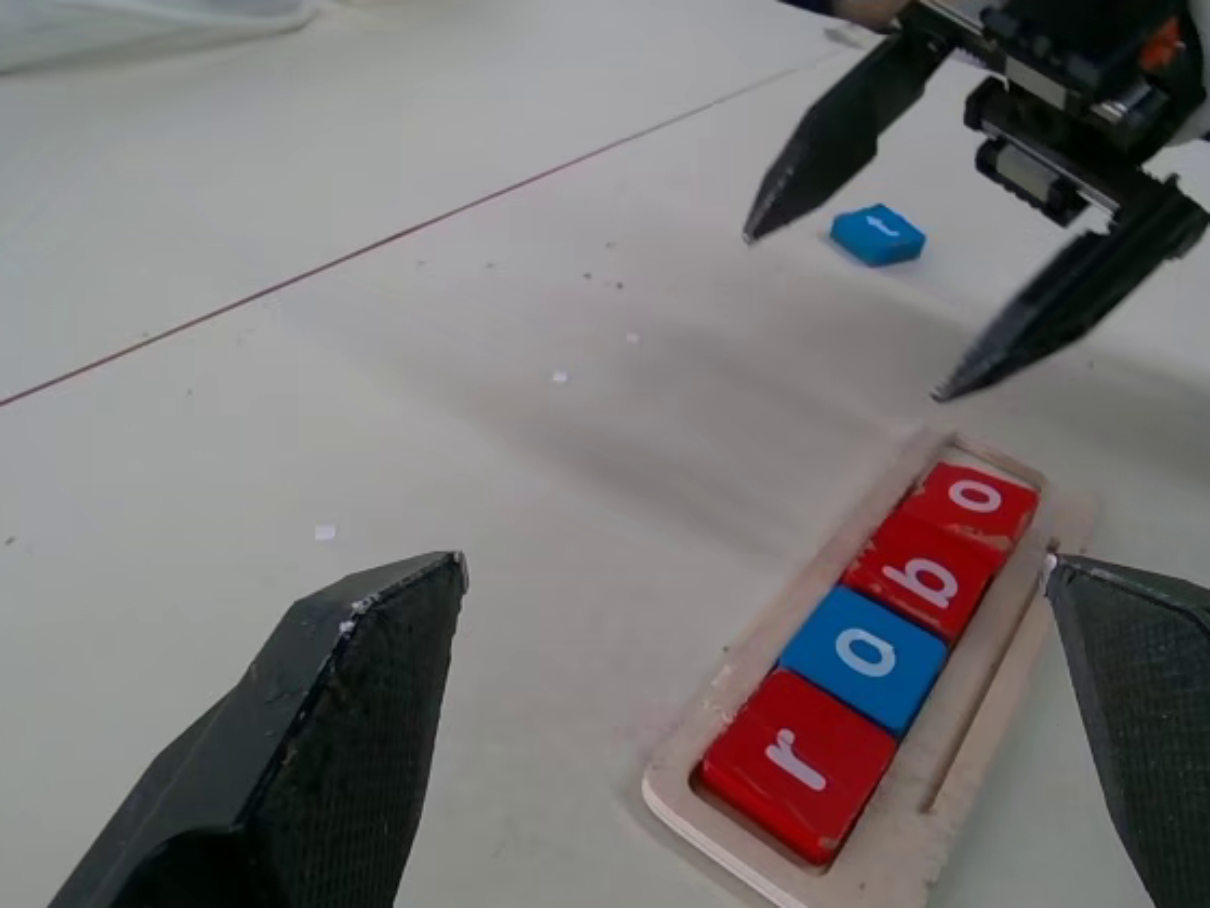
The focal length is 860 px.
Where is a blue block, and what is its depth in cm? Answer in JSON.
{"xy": [878, 236], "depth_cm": 35.1}
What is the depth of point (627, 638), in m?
0.20
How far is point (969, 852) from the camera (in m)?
0.17
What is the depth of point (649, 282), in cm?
31.0
